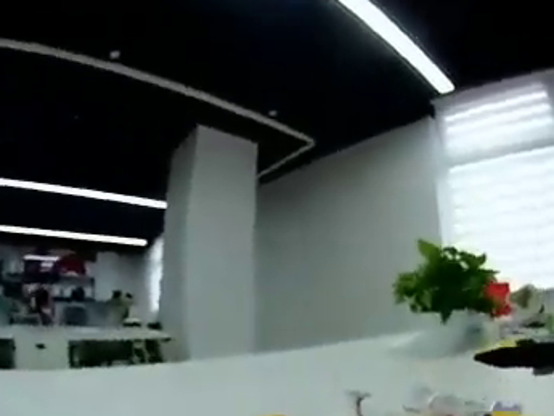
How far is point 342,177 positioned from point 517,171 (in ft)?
5.715

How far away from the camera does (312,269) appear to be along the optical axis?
11.414 ft

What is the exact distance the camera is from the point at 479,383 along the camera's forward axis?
19.08 inches

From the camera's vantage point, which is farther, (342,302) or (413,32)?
(342,302)

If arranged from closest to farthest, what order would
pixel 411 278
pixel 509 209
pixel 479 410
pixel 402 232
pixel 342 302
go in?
pixel 479 410, pixel 411 278, pixel 509 209, pixel 402 232, pixel 342 302

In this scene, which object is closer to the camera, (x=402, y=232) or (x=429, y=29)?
(x=429, y=29)

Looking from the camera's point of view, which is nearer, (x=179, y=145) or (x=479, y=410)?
(x=479, y=410)

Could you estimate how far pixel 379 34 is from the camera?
1.953m

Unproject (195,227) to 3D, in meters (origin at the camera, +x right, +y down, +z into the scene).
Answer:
(-0.759, 0.153, 3.074)

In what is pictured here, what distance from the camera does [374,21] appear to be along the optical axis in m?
1.856

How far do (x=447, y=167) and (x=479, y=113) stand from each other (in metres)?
0.585

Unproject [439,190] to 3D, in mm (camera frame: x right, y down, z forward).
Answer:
(1325, -174, 2594)

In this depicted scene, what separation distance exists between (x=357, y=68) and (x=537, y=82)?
155.3 centimetres

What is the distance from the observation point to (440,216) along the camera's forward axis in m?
2.524

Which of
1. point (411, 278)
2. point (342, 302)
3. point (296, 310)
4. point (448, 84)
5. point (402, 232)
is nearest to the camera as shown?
point (411, 278)

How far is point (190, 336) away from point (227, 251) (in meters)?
0.858

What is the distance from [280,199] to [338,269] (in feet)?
4.290

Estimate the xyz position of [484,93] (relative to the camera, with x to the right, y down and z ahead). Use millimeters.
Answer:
(1714, -1090, 2482)

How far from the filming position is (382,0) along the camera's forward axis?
2011 mm

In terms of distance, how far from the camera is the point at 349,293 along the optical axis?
3.038 meters

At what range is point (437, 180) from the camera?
2620mm

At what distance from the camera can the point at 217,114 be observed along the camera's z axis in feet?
11.089

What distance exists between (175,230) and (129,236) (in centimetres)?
323.5
